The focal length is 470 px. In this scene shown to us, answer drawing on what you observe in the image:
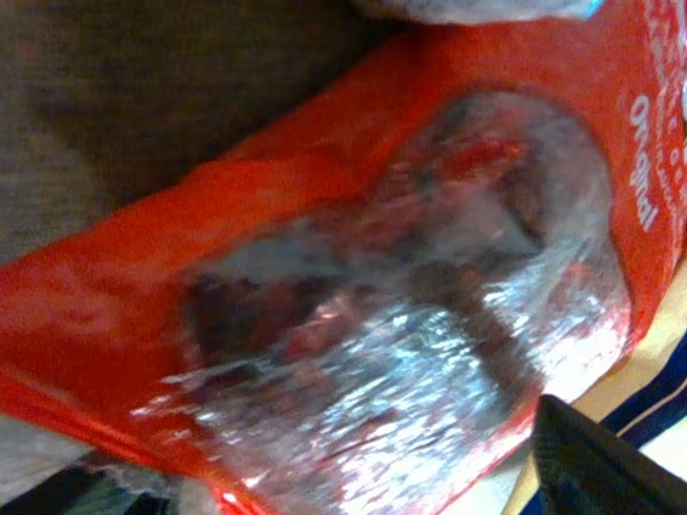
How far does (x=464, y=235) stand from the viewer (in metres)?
0.073

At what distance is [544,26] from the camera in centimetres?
6.8

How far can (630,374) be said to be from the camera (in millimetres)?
134

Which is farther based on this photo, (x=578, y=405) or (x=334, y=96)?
(x=578, y=405)

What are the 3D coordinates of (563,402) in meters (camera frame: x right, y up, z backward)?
(0.043, -0.029, -0.089)

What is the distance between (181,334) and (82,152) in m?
0.037

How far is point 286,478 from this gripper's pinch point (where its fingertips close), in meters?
0.020

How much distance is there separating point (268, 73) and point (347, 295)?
4.4cm

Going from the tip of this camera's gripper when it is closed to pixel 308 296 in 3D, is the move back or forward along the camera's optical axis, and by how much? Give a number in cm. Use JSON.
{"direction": "back", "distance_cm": 2.8}

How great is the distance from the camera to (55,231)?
0.265 feet

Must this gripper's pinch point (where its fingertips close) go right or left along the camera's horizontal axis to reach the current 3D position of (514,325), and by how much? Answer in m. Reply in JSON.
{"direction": "right", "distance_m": 0.027}

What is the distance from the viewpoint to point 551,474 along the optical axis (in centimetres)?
9.2

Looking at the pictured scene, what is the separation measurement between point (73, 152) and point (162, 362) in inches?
1.54

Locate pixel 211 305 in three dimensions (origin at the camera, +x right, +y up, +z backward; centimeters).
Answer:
(-1.8, -0.7, -6.4)

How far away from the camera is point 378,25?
0.089 metres

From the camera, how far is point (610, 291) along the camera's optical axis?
0.092 metres

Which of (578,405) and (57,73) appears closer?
(57,73)

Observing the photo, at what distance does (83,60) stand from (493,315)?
0.077 m

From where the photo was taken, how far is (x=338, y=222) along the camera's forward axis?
67 mm

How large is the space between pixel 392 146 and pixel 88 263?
44 millimetres

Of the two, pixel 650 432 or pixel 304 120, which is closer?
pixel 304 120

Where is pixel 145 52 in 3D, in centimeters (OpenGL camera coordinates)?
(-3.2, 3.3, -7.6)

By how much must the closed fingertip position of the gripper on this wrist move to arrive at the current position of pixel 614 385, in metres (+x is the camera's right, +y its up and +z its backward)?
(0.079, -0.005, -0.041)

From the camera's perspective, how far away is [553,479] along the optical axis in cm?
9.2

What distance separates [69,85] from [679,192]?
12.1cm

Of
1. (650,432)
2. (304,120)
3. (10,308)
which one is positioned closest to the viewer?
(10,308)

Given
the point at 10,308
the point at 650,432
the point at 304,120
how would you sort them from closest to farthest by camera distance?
1. the point at 10,308
2. the point at 304,120
3. the point at 650,432
